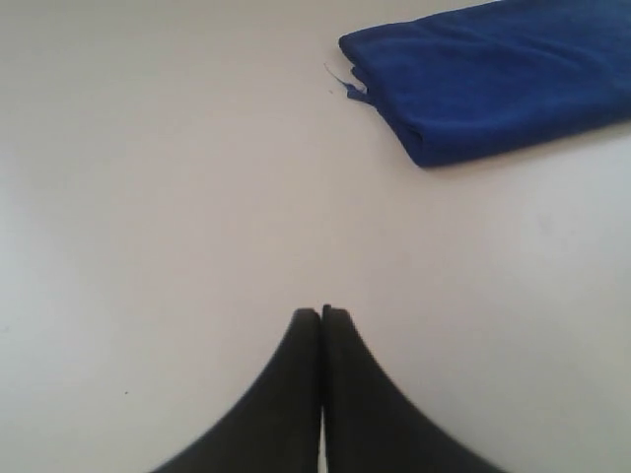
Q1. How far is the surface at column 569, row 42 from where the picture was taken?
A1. Looks like 41.1 cm.

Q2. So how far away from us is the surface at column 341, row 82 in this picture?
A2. That's 40.2 cm.

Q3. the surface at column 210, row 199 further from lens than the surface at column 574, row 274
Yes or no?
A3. Yes.

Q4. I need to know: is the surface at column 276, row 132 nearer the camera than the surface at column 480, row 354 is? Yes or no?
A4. No.

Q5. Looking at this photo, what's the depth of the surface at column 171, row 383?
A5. 23.2 cm or so.

